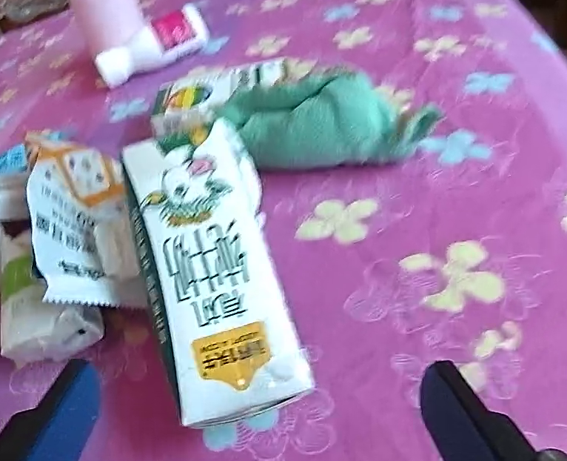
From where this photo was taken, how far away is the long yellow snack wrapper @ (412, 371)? Not found.
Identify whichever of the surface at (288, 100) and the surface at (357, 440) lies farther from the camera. The surface at (288, 100).
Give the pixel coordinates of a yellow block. No yellow block visible.
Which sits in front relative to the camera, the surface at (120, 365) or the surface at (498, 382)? The surface at (498, 382).
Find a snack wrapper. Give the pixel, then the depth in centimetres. (66, 219), 20.7 centimetres
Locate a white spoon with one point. No white spoon visible.
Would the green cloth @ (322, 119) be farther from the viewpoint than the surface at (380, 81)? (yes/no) No.
